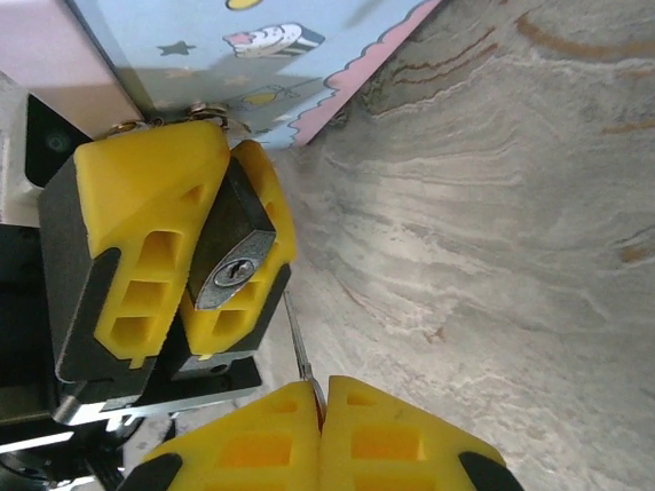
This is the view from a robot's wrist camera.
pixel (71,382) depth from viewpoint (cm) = 11.1
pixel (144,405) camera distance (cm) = 13.3
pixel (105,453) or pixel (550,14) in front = pixel (550,14)
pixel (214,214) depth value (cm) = 11.0
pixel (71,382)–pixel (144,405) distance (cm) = 2.7
